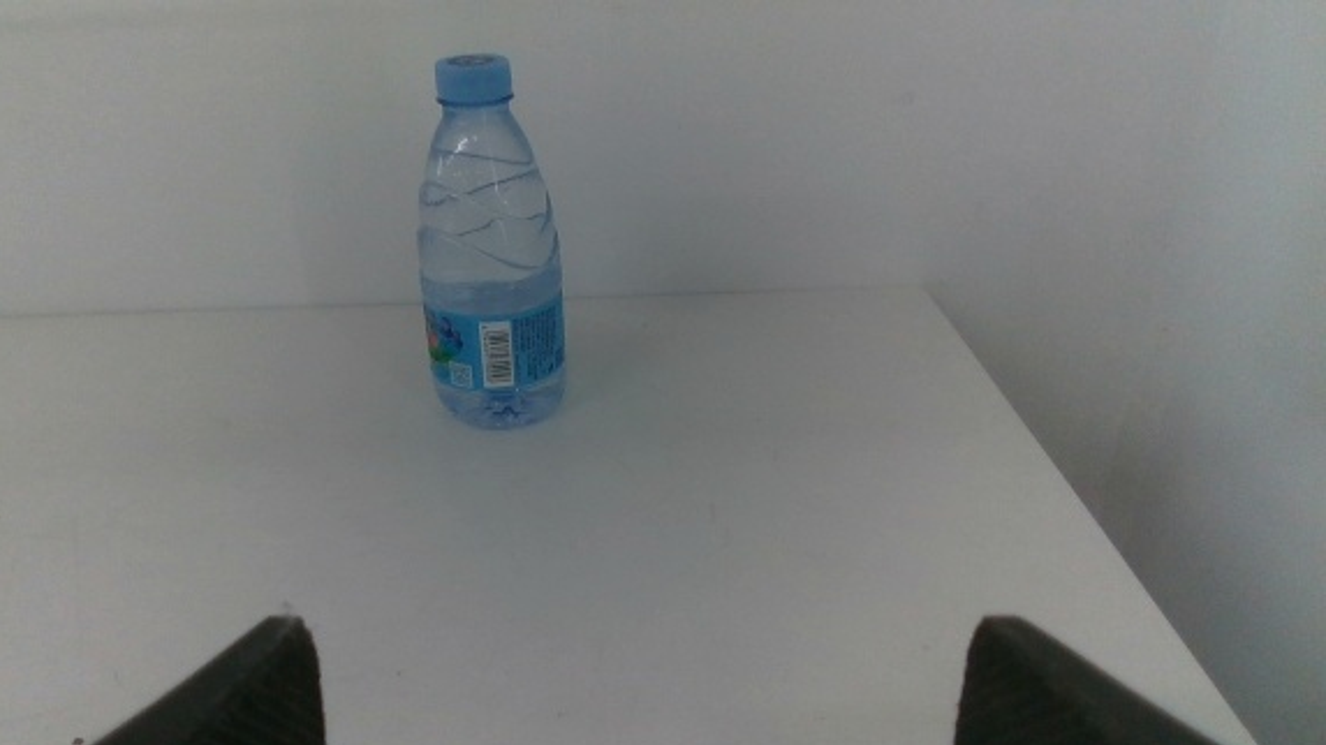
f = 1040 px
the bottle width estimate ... 6.2 centimeters.
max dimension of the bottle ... 16.6 centimeters.
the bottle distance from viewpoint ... 46.1 centimeters.
